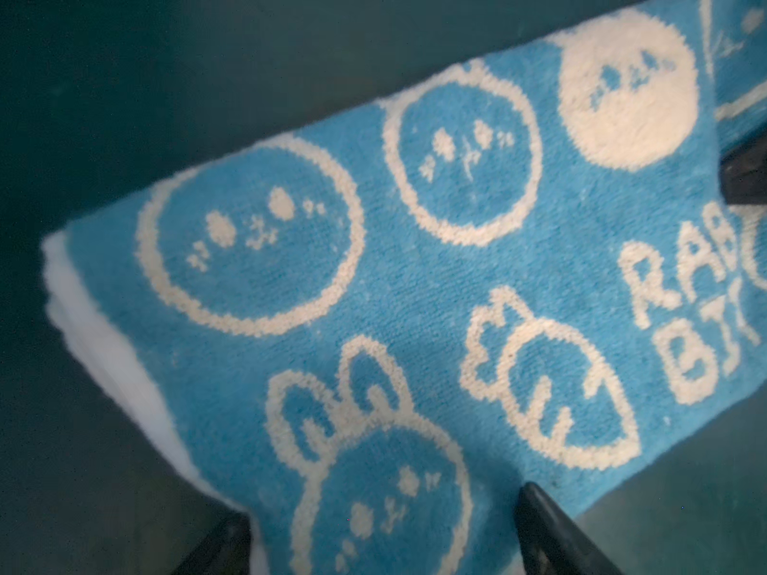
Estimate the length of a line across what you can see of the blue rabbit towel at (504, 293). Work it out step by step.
Physical span: about 13.2 cm
Opposite edges: (422, 82), (587, 506)
Span in the image = sqrt((587 - 422)^2 + (506 - 82)^2) = 455 px
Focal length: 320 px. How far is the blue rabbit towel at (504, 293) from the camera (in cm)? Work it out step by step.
Depth = focal length * physical span / span in the image = 320 * 13.2 / 455 = 9.3 cm
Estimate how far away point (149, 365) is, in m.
0.08
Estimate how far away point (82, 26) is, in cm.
9.3
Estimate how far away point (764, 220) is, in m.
0.11
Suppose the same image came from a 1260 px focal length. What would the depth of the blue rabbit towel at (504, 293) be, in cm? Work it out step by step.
Depth = focal length * physical span / span in the image = 1260 * 13.2 / 455 = 36.6 cm
